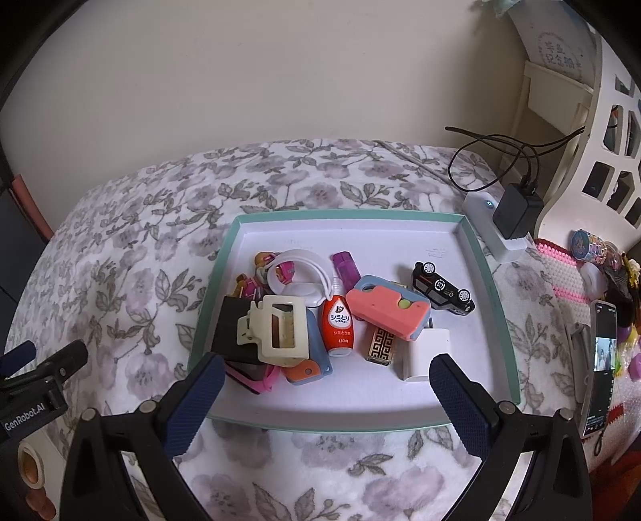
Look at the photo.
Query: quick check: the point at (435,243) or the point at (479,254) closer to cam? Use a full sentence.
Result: Between the point at (435,243) and the point at (479,254), the one that comes first in depth is the point at (479,254).
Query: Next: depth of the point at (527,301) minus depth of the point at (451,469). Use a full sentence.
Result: The camera's distance to the point at (527,301) is greater than its distance to the point at (451,469) by 8.3cm.
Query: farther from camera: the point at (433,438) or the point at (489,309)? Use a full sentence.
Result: In this photo, of the point at (433,438) and the point at (489,309), the more distant one is the point at (489,309).
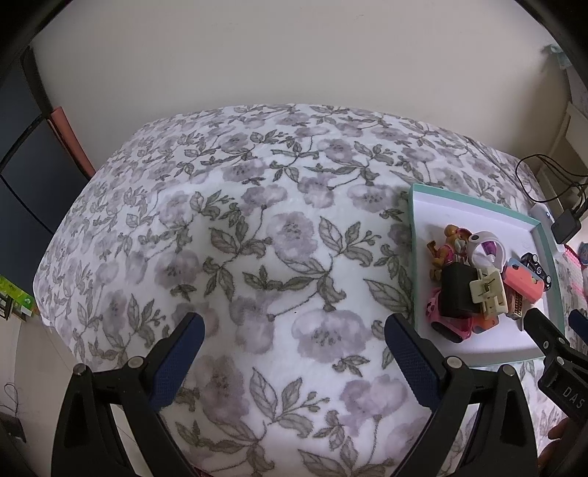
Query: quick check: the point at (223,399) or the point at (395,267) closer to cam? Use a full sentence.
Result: Between the point at (223,399) and the point at (395,267), the one that comes first in depth is the point at (223,399).
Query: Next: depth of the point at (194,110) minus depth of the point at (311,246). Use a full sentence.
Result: The camera's distance to the point at (194,110) is greater than its distance to the point at (311,246) by 30.0cm.
